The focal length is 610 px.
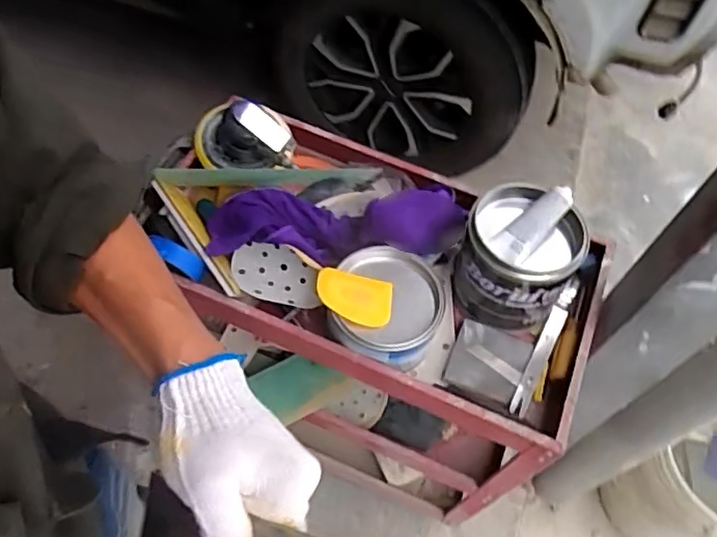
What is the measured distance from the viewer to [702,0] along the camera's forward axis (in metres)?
1.252

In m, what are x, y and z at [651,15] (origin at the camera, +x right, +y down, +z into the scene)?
(0.623, -0.540, 1.299)

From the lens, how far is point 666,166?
2.019 metres

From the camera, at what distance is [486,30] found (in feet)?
4.502

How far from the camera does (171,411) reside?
0.341m

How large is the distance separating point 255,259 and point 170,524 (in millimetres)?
517

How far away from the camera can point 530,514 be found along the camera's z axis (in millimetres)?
1418

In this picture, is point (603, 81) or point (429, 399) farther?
point (603, 81)

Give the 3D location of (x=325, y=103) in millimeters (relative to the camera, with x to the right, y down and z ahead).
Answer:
(-94, -467, 1724)

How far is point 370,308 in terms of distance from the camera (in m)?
0.791

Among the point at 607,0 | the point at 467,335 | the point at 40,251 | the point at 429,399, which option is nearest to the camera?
the point at 40,251

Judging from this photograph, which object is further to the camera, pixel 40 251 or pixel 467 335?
pixel 467 335

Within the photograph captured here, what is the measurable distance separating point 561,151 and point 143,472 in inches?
62.70

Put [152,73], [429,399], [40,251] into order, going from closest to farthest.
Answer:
[40,251] → [429,399] → [152,73]

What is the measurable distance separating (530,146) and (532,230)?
1.382m

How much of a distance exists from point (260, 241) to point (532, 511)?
3.314ft

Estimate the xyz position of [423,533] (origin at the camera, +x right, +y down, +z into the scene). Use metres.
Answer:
(0.146, 0.592, 1.363)

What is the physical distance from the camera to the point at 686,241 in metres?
0.682

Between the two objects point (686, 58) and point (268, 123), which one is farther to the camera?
point (686, 58)

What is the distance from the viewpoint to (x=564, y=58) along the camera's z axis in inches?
54.90

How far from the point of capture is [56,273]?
36.2 cm

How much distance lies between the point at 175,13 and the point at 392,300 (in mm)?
1179

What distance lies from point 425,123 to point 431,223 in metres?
0.852
